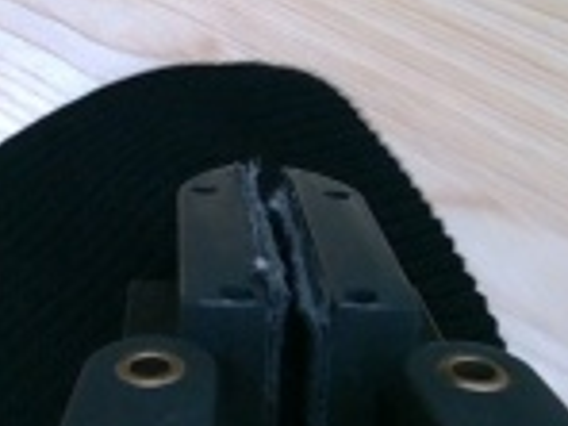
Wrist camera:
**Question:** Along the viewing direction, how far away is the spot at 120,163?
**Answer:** 15.7 cm

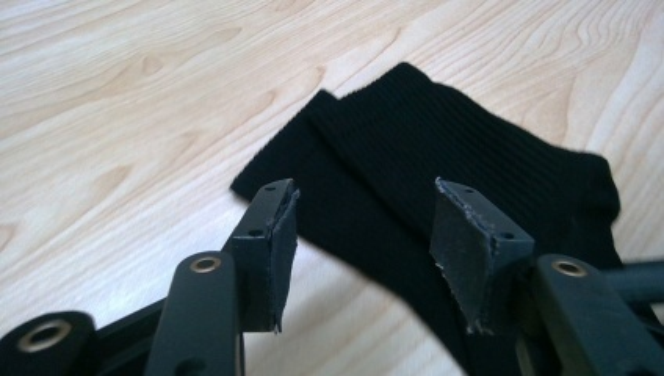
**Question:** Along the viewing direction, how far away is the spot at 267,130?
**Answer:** 17.8 cm

